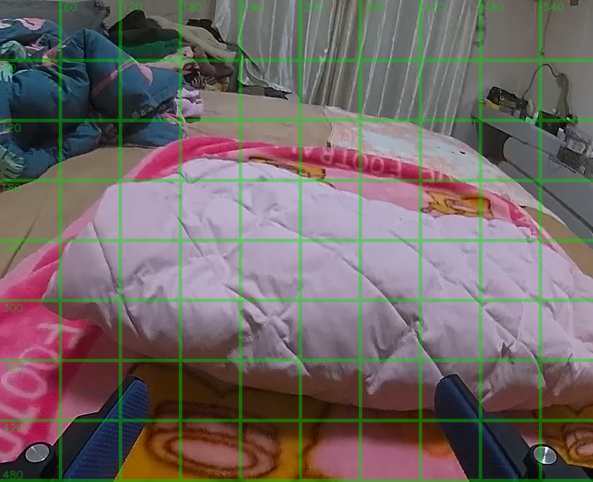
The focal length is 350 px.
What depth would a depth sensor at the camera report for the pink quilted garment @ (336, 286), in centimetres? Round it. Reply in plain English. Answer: Looking through the camera, the pink quilted garment @ (336, 286) is about 23 cm away.
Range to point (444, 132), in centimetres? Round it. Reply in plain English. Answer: The picture puts point (444, 132) at a depth of 277 cm.
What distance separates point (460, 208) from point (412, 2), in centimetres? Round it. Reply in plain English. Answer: Measured point to point, point (460, 208) and point (412, 2) are 248 cm apart.
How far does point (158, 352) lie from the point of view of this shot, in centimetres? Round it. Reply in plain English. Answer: Point (158, 352) lies at roughly 21 cm from the camera.
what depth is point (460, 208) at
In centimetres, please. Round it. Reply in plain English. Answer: The depth at point (460, 208) is 72 cm.
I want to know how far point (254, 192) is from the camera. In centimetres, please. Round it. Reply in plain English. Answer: Point (254, 192) has a depth from the camera of 35 cm.
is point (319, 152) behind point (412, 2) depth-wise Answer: no
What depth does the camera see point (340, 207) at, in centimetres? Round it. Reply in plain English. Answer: Measured from the camera, point (340, 207) is 32 cm away.
